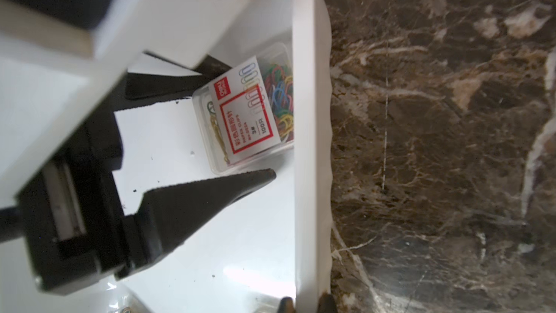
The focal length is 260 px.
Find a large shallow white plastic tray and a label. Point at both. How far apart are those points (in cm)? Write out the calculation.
Large shallow white plastic tray: at (258, 252), depth ≈ 17.3 cm
Label: at (245, 119), depth ≈ 14.7 cm
Offset in the image plane ≈ 7.9 cm
Depth offset = 17.3 - 14.7 = 2.6 cm
Distance = sqrt(offset in the image plane^2 + depth offset^2) = sqrt(7.9^2 + 2.6^2) = 8.3 cm
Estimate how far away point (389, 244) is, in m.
0.144
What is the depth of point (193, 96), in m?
0.162
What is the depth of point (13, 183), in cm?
6.6
